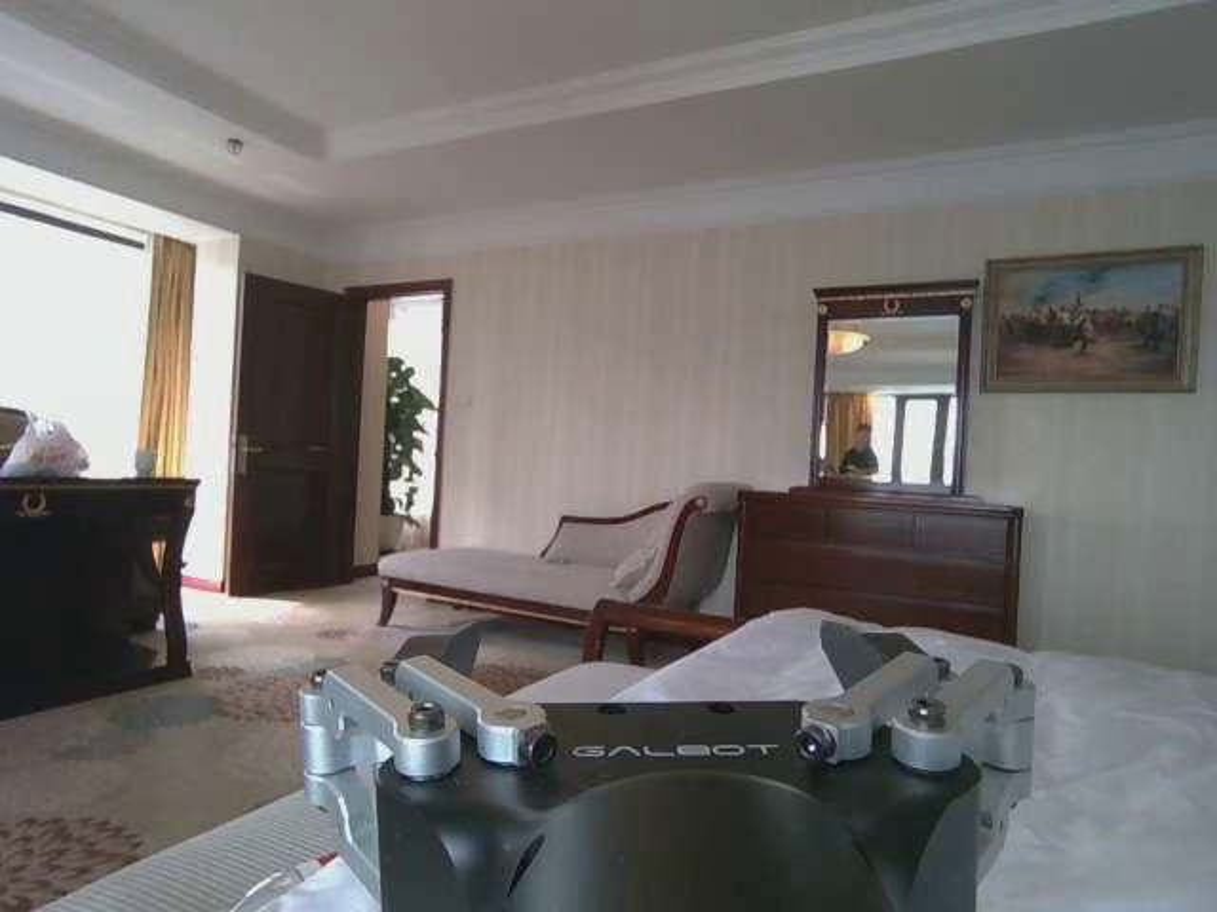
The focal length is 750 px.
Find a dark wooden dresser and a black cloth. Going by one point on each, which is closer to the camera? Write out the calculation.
Dark wooden dresser: at (881, 559), depth ≈ 310.8 cm
Black cloth: at (864, 460), depth ≈ 355.8 cm
Depths: 310.8 < 355.8
Closer to the camera: dark wooden dresser
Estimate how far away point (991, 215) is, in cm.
335.5
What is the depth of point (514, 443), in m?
4.46
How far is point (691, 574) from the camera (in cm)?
339.7
